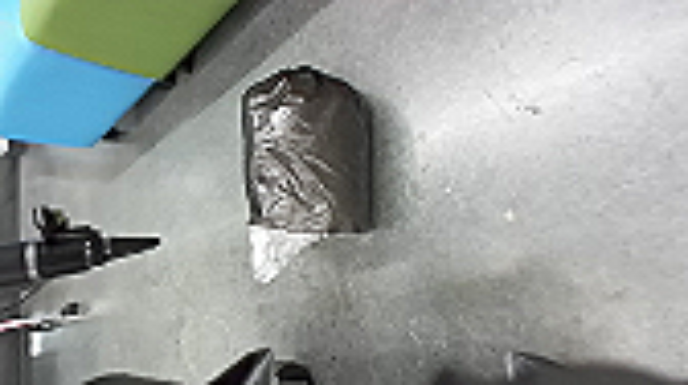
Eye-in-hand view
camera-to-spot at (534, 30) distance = 0.623 m
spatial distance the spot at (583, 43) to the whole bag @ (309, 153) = 0.471 m
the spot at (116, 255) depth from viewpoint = 0.556 m
